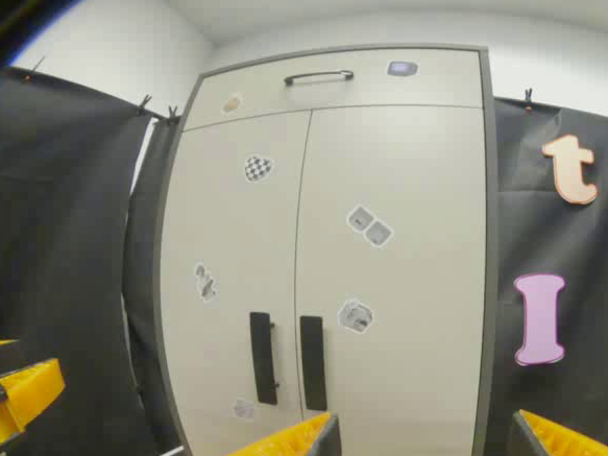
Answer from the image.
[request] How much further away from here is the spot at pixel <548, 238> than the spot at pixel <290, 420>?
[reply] I'd say 35.8 cm.
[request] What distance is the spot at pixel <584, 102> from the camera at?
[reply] Depth: 92.5 cm.
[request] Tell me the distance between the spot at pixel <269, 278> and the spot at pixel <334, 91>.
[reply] About 37.9 cm, straight-line.
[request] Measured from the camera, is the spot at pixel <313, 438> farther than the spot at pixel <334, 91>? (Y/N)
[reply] N.
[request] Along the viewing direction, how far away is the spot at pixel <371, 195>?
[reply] Its depth is about 49.2 cm.
